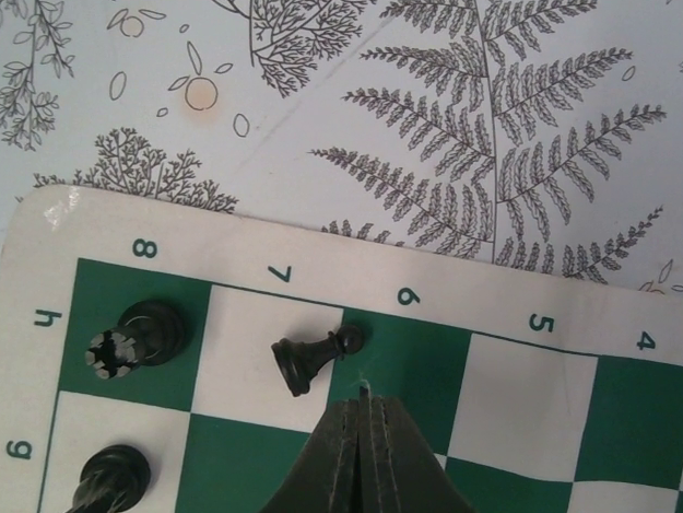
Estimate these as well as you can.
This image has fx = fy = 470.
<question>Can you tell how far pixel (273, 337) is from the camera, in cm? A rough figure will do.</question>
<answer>13</answer>
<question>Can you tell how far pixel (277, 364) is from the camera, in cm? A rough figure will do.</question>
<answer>13</answer>
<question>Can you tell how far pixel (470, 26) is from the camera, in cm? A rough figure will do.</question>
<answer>13</answer>
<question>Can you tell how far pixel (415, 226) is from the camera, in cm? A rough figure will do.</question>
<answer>13</answer>
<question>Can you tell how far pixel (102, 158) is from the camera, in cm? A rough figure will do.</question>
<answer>13</answer>
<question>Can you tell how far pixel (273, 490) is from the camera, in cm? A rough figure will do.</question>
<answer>13</answer>
